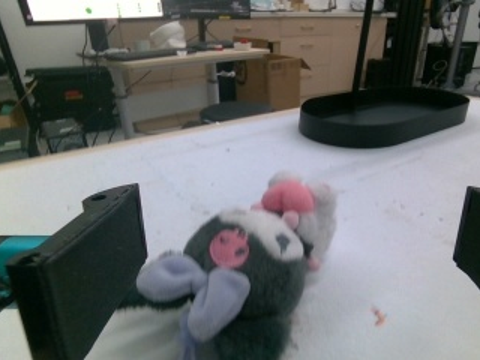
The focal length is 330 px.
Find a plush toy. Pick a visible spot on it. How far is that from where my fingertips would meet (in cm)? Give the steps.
Where the fingertips would meet: at (294, 201), depth ≈ 11.4 cm
Plush toy: at (237, 272), depth ≈ 14.1 cm
Forward = object depth − fingertip depth = 14.1 − 11.4 = 2.7 cm
Right of the fingertips ≈ -2.2 cm
Down from the fingertips ≈ 3.3 cm
Total distance = √(forward² + right² + down²) = √(2.7² + (-2.2)² + 3.3²) = 4.8 cm
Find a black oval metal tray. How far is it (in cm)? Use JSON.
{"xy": [380, 116], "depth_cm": 52.8}
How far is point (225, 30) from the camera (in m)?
2.329
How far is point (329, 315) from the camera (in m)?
0.174
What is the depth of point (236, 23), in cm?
235.0
